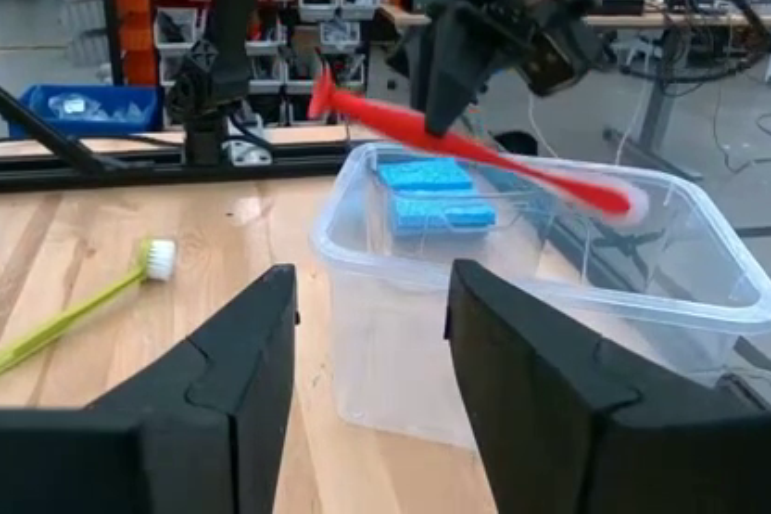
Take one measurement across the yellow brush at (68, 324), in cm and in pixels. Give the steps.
Actual span ≈ 18.3 cm
Opposite edges: (1, 374), (174, 246)
Span in pixels = √((174 − 1)² + (374 − 246)²) = 215 px
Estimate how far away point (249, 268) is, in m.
0.593
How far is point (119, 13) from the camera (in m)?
2.590
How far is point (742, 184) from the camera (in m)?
2.785
